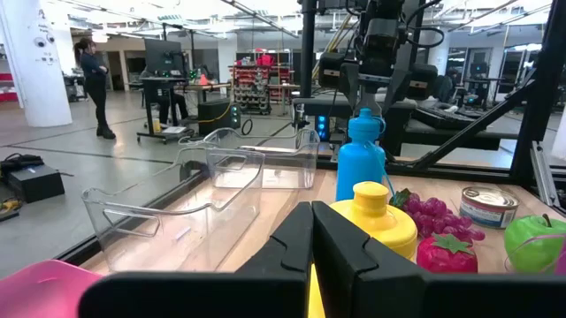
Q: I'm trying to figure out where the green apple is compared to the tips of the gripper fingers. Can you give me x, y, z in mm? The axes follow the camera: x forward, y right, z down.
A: 229, 291, 93
